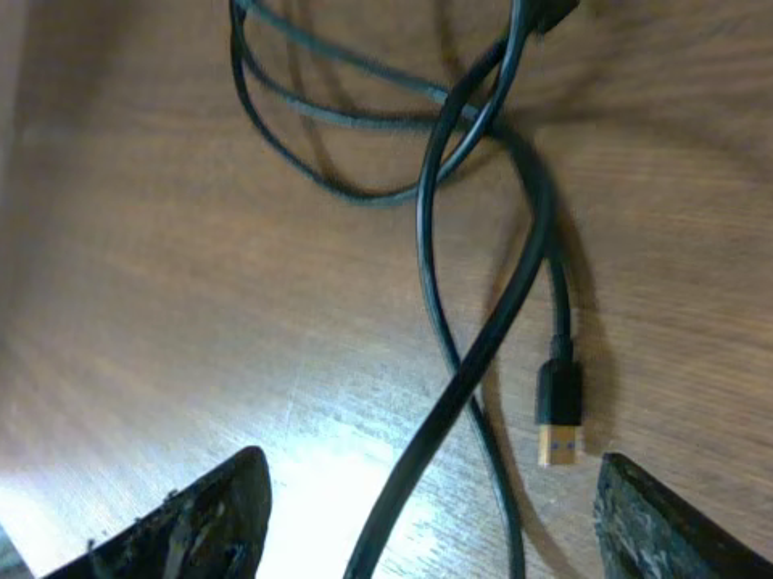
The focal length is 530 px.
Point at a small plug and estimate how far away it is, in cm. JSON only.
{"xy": [561, 393], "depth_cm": 16.8}
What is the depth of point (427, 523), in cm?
20.4
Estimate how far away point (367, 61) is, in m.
0.245
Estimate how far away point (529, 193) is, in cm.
18.7
